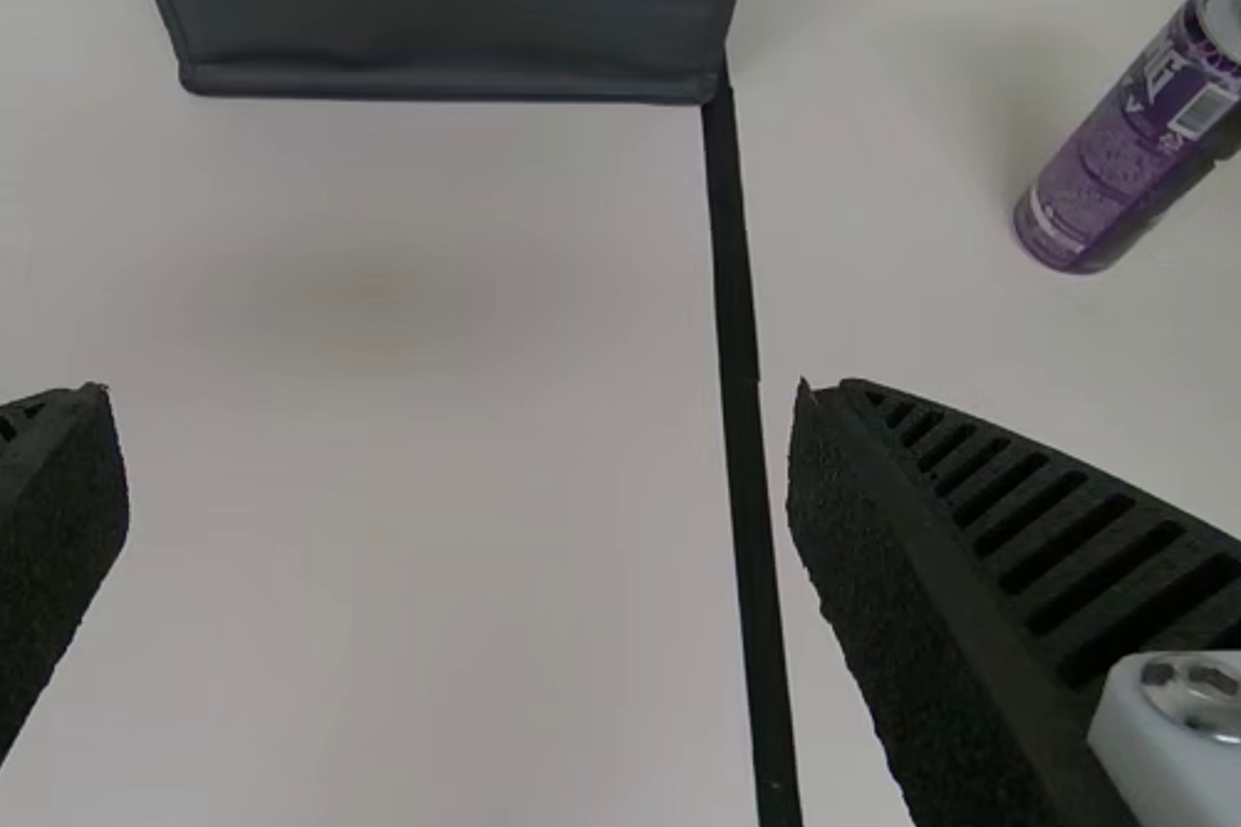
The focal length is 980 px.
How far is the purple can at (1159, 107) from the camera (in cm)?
40.4
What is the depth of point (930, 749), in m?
0.08
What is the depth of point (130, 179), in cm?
50.8
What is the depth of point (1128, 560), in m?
0.08
